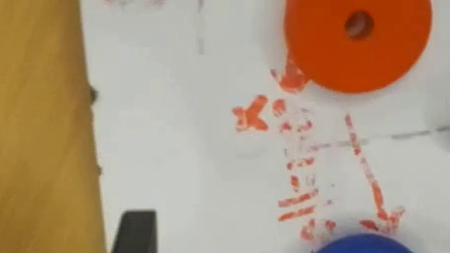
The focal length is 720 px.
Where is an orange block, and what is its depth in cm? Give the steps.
Position in the image: (325, 51)
Opposite edges: (285, 21), (431, 21)
Size in the image = 431 − 285 = 146 px
Actual size ≈ 3.8 cm
Distance from the camera = focal length × actual size ÷ size in the image = 720 × 3.8 ÷ 146 = 18.7 cm
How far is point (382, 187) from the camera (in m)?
0.206
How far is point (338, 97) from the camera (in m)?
0.198
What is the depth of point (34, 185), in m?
0.207
